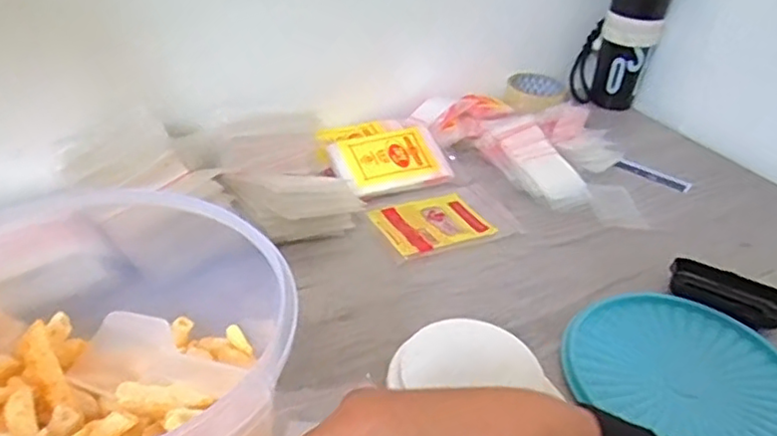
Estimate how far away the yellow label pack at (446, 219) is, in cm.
73.0
